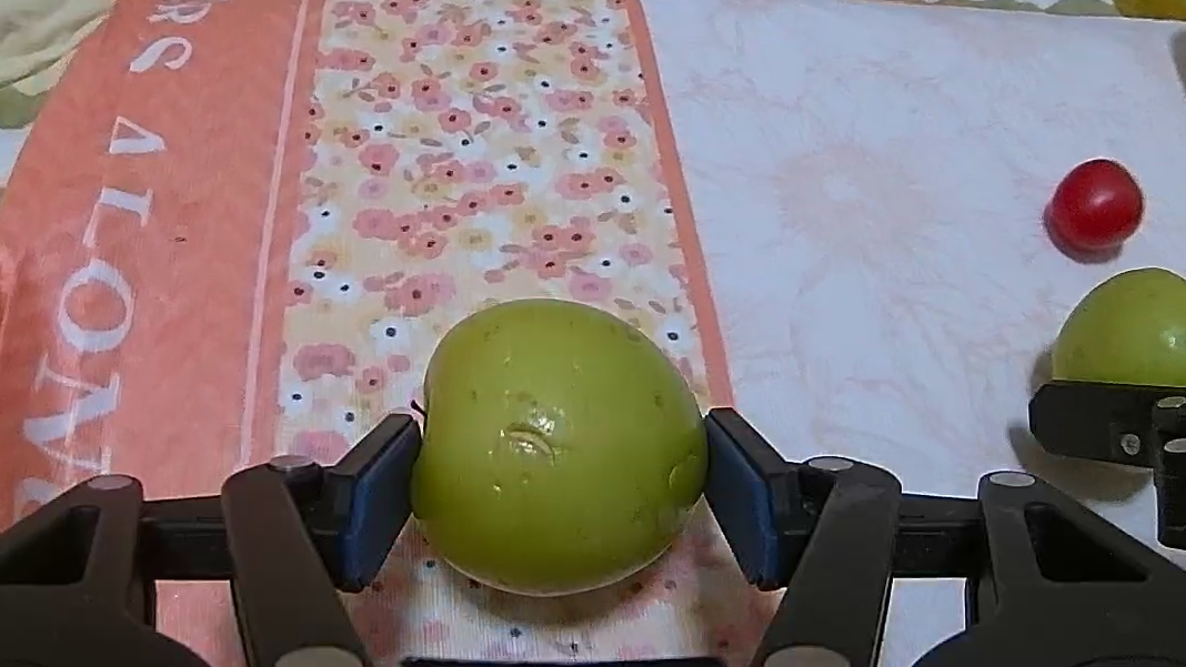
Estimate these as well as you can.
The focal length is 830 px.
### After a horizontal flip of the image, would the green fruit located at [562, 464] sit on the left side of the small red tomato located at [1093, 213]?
no

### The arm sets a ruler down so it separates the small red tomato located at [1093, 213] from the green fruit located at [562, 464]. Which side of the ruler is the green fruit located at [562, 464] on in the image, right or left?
left

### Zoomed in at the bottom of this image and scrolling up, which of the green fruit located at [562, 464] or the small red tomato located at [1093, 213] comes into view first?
the green fruit

